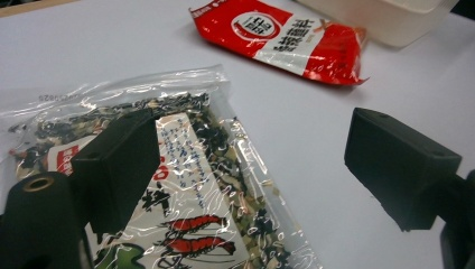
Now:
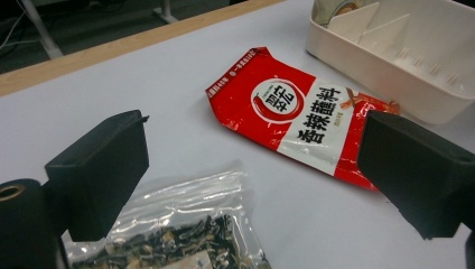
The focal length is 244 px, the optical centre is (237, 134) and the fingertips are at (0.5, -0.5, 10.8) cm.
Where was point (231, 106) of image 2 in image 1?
[213, 26]
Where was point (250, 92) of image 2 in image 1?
[231, 19]
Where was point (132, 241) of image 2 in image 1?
[121, 105]
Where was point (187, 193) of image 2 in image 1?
[170, 79]
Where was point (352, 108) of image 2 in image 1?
[323, 31]
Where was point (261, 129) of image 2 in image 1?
[240, 44]
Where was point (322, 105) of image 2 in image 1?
[296, 31]
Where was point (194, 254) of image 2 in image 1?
[175, 114]
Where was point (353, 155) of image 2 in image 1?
[320, 58]
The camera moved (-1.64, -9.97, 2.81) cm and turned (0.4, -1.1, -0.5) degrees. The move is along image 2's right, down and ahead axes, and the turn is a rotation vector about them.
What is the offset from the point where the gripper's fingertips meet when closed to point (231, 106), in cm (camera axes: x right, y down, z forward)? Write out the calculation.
Same point in image 1: (213, 26)
Lens distortion: small
Without the rotation = (213, 26) rotated by (-0.4, 1.1, 0.5) degrees = (219, 28)
Parallax in y = 28 − 106 = -78 px
Pixels from centre = 28 − 134 = -106 px
Depth = (focal length × move down − pixels from centre × move ahead) / parallax = (244 × (-9.97) − (-106) × 2.81) / (-78) = (-2432.68 − (-297.86)) / (-78) = -2134.82 / (-78) = 27.4 cm
Right of the camera = (x − centre x) × depth / focal length = (231 − 237) × 27.4 / 244 = -0.7 cm
Down from the camera = (y − centre y) × depth / focal length = (106 − 134) × 27.4 / 244 = -3.1 cm
From the fingertips = (right, down, depth) − fingertips = (-0.7, -3.1, 27.4) − (0.5, -0.5, 10.8) = (-1.2, -2.6, 16.6) cm
Is that point where the fingertips would close? no
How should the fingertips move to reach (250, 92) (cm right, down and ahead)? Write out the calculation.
Same point in image 1: (231, 19)
Lens distortion: small
Without the rotation = (231, 19) rotated by (-0.4, 1.1, 0.5) degrees = (237, 21)
Parallax in y = 21 − 92 = -71 px
Pixels from centre = 21 − 134 = -113 px
Depth = (focal length × move down − pixels from centre × move ahead) / parallax = (244 × (-9.97) − (-113) × 2.81) / (-71) = (-2432.68 − (-317.53)) / (-71) = -2115.15 / (-71) = 29.8 cm
Right of the camera = (x − centre x) × depth / focal length = (250 − 237) × 29.8 / 244 = 1.6 cm
Down from the camera = (y − centre y) × depth / focal length = (92 − 134) × 29.8 / 244 = -5.1 cm
From the fingertips = (right, down, depth) − fingertips = (1.6, -5.1, 29.8) − (0.5, -0.5, 10.8) = (1.1, -4.6, 19.0) cm
Is that point where the fingertips would close? no
